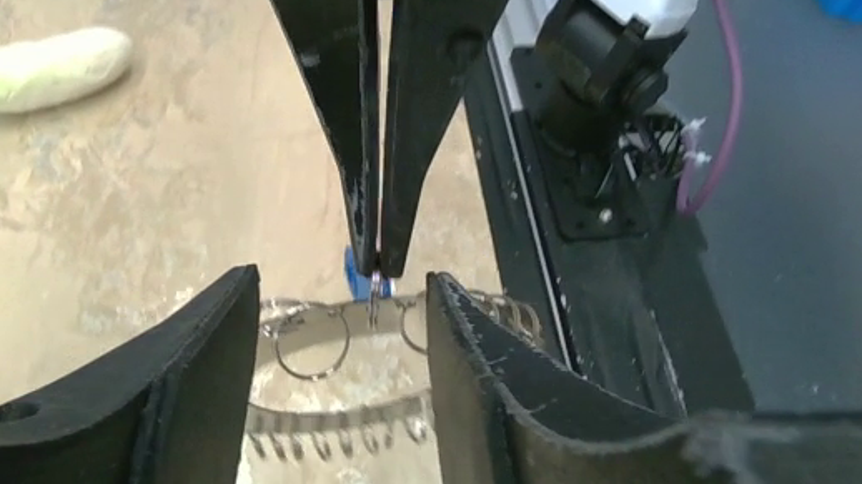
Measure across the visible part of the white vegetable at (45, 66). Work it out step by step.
Physical size ≈ 5.0 cm
Edges: (40, 41), (53, 104)
Apparent size = √((53 − 40)² + (104 − 41)²) = 64 px
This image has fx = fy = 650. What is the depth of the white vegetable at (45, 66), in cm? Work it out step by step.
Distance = focal length × physical size ÷ apparent size = 650 × 5.0 ÷ 64 = 50.8 cm
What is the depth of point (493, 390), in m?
0.08
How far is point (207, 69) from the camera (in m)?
0.57
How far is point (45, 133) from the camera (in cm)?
51.6
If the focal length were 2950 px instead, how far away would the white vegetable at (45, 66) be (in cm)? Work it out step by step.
Distance = focal length × physical size ÷ apparent size = 2950 × 5.0 ÷ 64 = 230.5 cm
